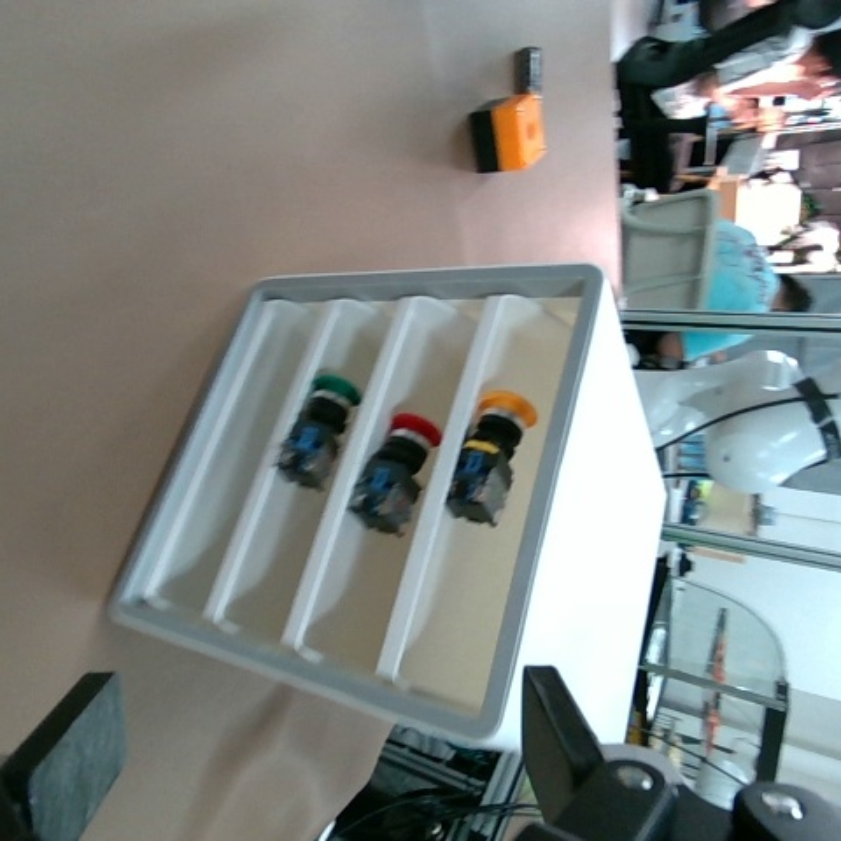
Along the approach axis only, how far from the fingertips to the red-capped? Give it in centimetres.
27.7 cm
Of the button and the uppermost drawer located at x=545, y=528, which is nearer to your fingertips?
the uppermost drawer
gripper axis vs the red-capped: inside 4.4 cm? Return a boolean.
true
